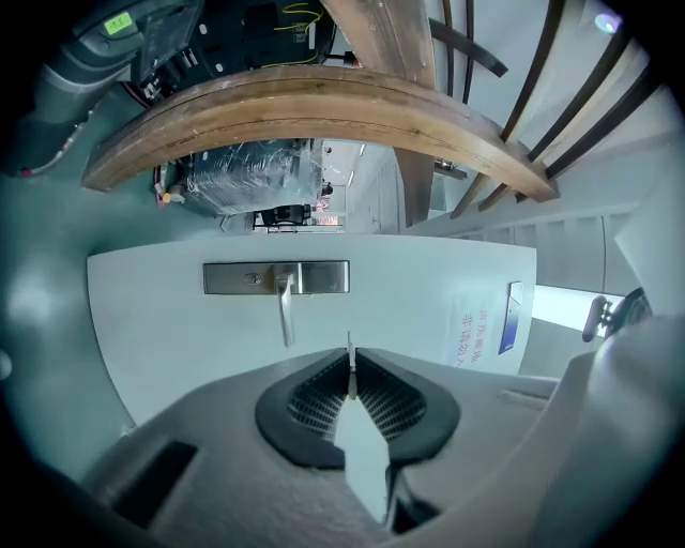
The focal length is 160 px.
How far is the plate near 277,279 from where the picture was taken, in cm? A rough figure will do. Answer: 32 cm
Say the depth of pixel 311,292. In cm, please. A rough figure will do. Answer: 34 cm
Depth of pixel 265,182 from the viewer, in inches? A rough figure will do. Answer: 32 in
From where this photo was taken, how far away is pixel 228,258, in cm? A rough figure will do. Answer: 31 cm
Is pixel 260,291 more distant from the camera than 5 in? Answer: yep
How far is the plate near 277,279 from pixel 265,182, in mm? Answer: 790 mm
